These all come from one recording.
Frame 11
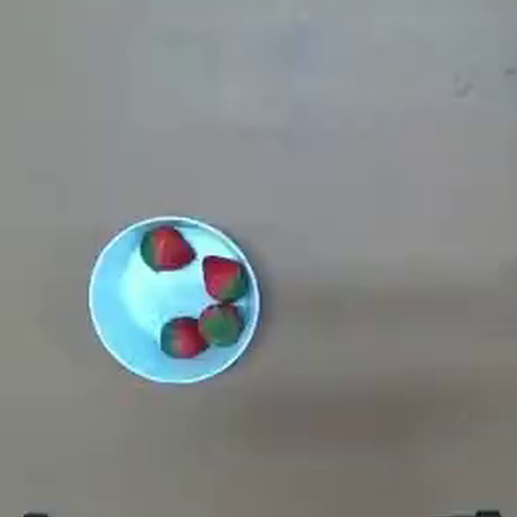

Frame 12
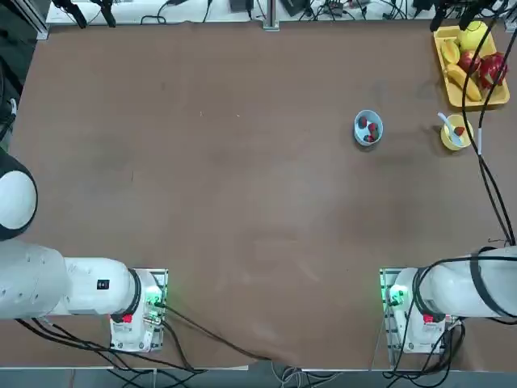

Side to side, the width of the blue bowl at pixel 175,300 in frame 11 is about twelve centimetres.
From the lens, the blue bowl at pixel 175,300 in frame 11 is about fifty-eight centimetres away.
